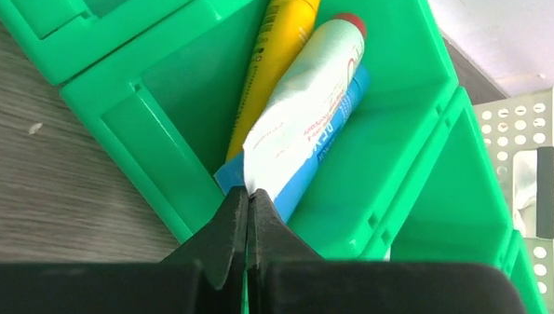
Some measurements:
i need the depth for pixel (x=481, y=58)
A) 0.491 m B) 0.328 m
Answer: A) 0.491 m
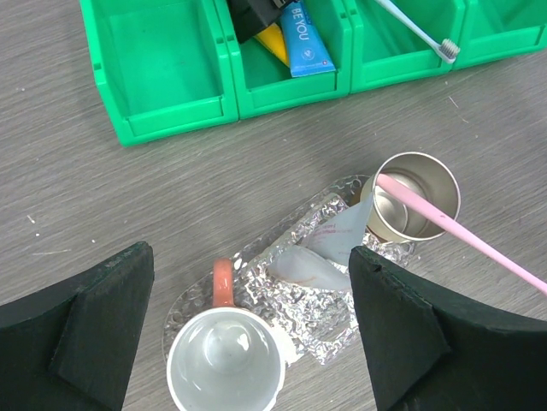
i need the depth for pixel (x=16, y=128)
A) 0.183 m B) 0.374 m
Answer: B) 0.374 m
